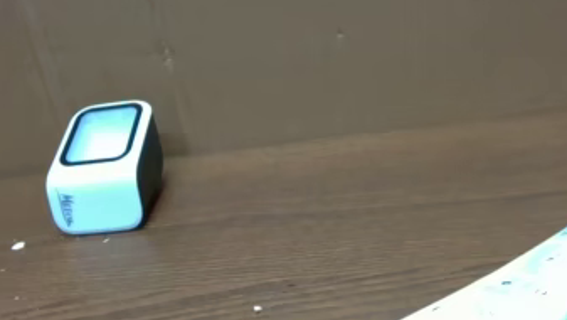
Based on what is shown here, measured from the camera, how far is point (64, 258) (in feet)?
1.589

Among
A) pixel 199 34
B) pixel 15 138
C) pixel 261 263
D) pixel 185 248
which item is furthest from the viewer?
pixel 15 138

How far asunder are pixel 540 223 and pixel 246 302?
23.4 cm

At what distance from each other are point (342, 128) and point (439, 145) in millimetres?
115

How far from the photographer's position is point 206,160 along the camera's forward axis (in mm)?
630

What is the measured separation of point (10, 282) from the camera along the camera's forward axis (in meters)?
0.464

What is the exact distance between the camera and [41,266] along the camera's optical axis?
18.85 inches

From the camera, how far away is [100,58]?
61.4cm

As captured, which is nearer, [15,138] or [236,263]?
[236,263]

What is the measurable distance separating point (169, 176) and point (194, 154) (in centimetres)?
5.9

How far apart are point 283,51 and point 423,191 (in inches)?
8.58

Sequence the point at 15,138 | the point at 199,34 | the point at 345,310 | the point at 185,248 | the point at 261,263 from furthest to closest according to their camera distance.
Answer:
1. the point at 15,138
2. the point at 199,34
3. the point at 185,248
4. the point at 261,263
5. the point at 345,310

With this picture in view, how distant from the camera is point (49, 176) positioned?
0.504 m

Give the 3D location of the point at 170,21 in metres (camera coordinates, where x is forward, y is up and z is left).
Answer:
(0.590, 0.150, 0.122)

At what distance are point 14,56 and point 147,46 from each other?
0.520ft

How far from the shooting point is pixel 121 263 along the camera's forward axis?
1.523ft

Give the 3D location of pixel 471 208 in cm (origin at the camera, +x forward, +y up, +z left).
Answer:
(45.8, -4.0, -15.8)

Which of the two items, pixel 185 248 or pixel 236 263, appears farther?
pixel 185 248

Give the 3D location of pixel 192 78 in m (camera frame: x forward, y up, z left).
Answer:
(0.617, 0.092, 0.102)

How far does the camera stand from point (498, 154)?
53.6 cm

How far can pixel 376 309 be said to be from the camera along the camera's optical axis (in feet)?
1.199

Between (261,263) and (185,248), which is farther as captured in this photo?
(185,248)

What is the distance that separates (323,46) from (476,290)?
335 millimetres
